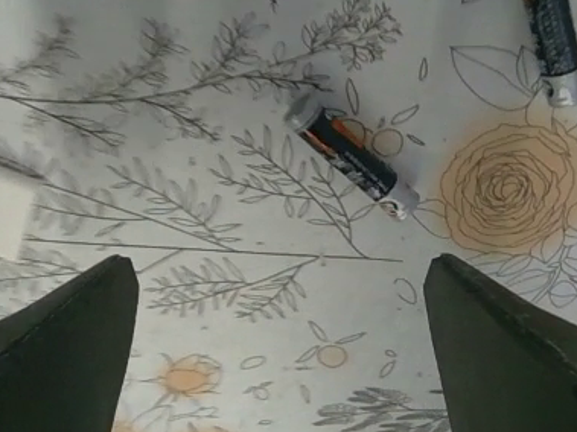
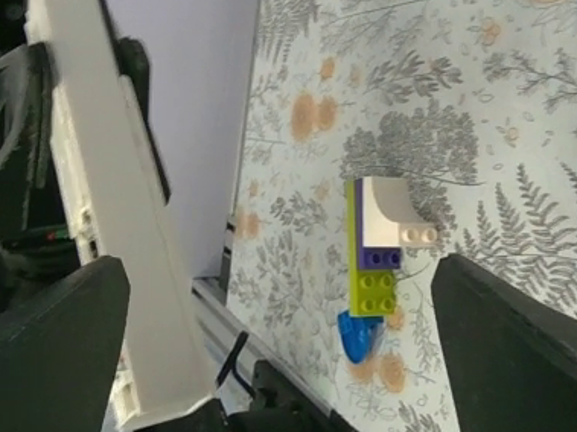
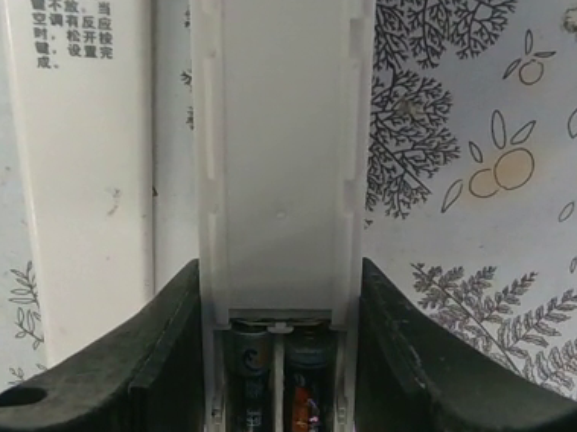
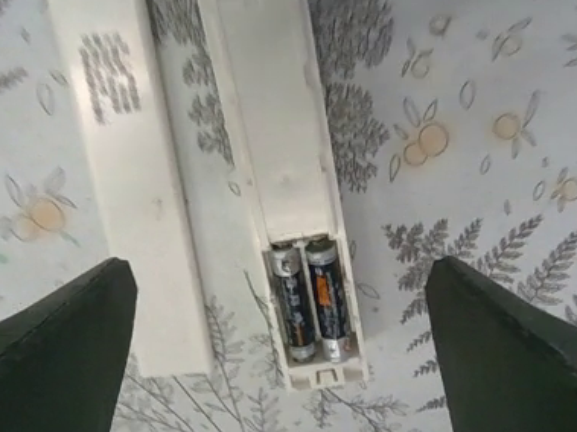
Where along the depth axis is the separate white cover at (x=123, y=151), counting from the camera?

0.211 meters.

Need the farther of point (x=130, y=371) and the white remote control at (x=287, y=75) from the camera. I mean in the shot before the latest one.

The white remote control at (x=287, y=75).

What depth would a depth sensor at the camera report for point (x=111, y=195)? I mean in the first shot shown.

0.185 meters.

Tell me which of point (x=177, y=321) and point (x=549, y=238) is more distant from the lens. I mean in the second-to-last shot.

Point (x=549, y=238).

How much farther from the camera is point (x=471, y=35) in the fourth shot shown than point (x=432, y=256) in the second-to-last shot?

0.032 meters.

